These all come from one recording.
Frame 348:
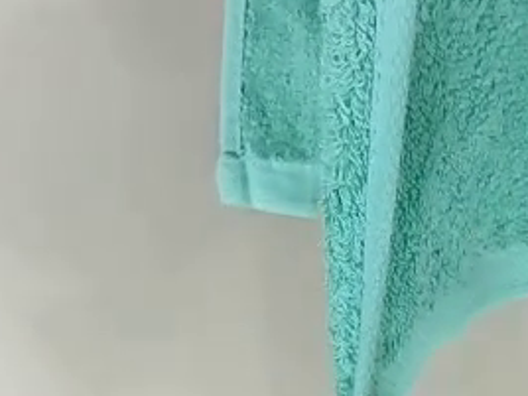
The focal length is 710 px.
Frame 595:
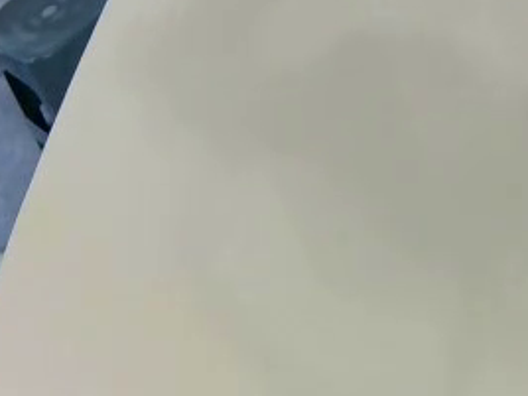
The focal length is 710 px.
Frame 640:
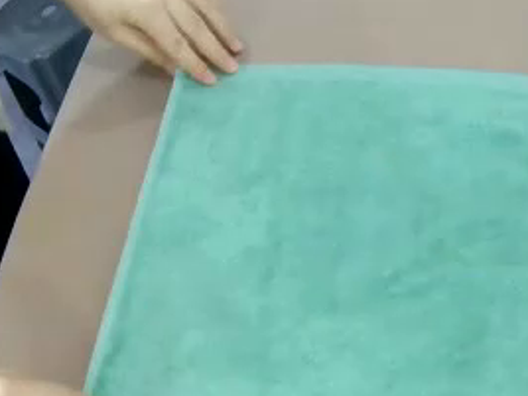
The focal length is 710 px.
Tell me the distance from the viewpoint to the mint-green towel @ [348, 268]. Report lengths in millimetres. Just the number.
500
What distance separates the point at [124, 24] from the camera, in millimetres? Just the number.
596
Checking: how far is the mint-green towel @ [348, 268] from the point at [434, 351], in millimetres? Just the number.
86
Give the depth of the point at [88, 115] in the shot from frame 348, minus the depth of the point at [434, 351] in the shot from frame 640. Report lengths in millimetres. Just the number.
-196
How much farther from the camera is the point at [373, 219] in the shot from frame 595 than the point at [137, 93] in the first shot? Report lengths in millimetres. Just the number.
269
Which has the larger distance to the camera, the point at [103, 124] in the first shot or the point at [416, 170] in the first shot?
point at [103, 124] in the first shot
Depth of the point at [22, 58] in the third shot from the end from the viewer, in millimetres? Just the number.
262
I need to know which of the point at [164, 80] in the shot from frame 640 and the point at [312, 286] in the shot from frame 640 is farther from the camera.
point at [164, 80] in the shot from frame 640
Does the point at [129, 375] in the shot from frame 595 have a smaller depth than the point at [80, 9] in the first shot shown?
no
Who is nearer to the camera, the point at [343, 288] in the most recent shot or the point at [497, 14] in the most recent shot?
point at [343, 288] in the most recent shot
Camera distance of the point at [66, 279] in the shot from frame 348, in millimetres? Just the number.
288
